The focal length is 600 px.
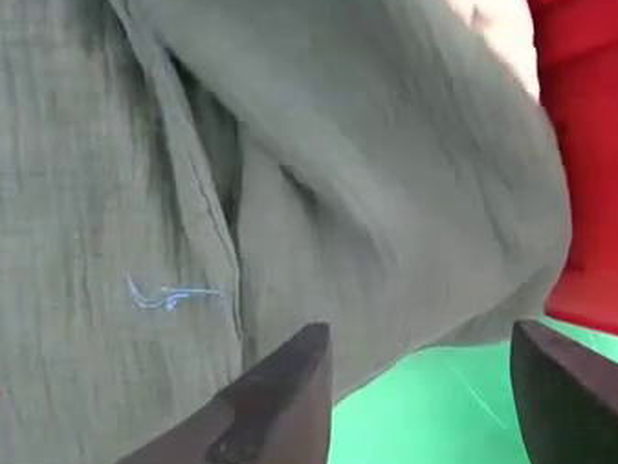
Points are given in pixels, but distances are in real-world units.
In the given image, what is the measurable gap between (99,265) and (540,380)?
0.157 metres

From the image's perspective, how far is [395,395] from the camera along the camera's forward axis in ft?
1.234

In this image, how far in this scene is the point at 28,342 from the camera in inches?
7.92

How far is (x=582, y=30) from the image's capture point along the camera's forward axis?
0.303 meters

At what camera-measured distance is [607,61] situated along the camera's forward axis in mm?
288

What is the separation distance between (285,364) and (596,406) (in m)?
0.043

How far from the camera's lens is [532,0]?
0.340m

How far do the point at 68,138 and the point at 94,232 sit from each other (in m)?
0.031

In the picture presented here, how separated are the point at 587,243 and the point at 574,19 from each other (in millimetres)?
122

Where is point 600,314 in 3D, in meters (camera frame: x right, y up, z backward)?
(0.171, -0.048, -0.334)

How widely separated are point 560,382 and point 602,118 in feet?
0.848

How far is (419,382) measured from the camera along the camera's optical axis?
0.382 meters

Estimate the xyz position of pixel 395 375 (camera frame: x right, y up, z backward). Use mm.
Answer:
(55, -91, -376)

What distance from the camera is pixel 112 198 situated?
0.204 m

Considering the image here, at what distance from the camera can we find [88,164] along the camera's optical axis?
0.655 ft

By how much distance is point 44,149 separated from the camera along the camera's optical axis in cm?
19.5

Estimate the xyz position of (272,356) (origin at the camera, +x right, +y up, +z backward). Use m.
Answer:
(-0.005, -0.019, -0.092)
